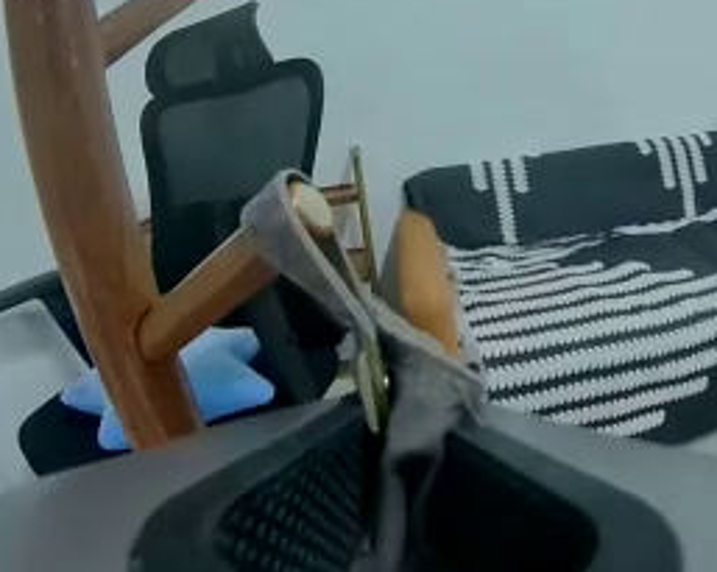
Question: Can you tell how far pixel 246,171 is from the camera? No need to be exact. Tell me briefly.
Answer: Around 0.8 m.

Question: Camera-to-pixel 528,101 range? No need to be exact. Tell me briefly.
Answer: 1.2 m from the camera.

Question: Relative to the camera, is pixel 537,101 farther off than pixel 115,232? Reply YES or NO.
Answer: YES

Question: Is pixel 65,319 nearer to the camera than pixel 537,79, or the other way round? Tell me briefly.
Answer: pixel 65,319

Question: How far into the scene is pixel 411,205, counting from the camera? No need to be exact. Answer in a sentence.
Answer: The depth is 1.4 m.

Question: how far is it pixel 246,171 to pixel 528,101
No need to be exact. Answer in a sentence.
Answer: The distance is about 1.0 m.

